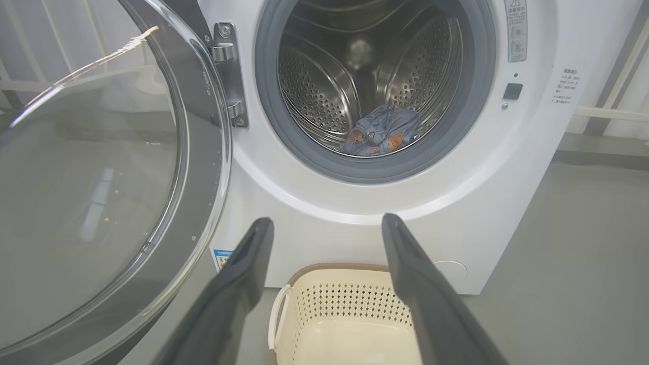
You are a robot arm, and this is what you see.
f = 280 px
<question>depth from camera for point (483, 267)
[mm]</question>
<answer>518 mm</answer>
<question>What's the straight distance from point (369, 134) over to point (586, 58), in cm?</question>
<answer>33 cm</answer>
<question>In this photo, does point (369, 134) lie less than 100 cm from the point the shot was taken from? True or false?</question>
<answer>true</answer>
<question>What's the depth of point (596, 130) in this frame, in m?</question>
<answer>1.22 m</answer>
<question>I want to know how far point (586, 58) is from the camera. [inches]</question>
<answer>12 in</answer>
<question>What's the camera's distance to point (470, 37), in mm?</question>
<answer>328 mm</answer>
